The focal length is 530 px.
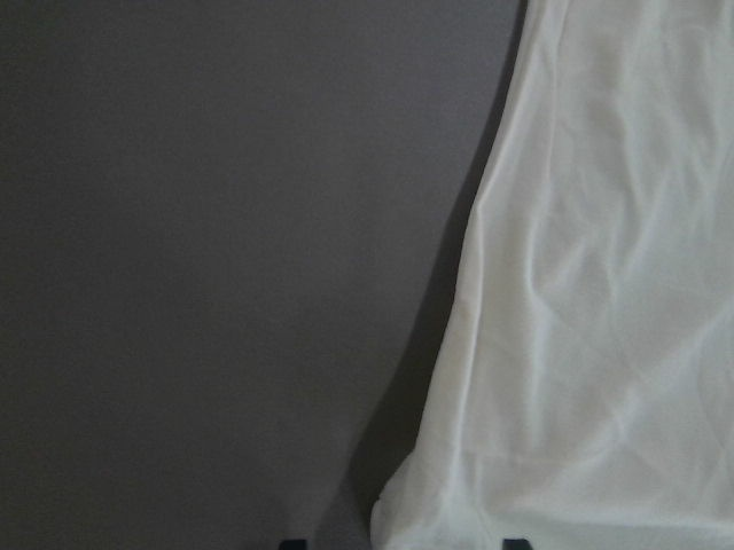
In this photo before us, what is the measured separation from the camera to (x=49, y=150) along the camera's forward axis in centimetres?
14.0

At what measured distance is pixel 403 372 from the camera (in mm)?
169

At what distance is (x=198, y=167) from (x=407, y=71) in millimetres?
73

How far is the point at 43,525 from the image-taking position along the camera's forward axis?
0.138 m

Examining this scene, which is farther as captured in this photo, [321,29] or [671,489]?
[671,489]

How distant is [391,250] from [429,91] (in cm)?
5.4

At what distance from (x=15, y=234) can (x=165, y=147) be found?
44 mm

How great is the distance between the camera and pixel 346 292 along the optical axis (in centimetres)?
16.4

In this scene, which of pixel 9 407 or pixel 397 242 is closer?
pixel 9 407

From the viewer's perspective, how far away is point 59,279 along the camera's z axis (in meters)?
0.140

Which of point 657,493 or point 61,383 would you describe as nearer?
point 61,383

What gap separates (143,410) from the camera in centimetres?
14.6

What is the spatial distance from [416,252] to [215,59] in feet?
0.272

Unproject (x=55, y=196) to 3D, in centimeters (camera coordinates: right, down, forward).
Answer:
(-8.2, -2.2, 14.0)

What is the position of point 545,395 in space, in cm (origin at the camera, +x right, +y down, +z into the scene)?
(6.0, 4.0, 18.0)

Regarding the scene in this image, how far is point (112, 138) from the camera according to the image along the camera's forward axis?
14.5 cm

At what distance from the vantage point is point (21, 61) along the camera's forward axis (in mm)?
138

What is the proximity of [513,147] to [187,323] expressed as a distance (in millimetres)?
119

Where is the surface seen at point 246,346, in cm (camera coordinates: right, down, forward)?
(-3.5, 2.0, 15.4)

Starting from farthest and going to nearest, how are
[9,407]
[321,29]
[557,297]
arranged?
[557,297] > [321,29] > [9,407]

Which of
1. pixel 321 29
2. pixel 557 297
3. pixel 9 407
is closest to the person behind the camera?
pixel 9 407

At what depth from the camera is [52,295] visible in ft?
0.458

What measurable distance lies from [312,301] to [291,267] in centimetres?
1.2
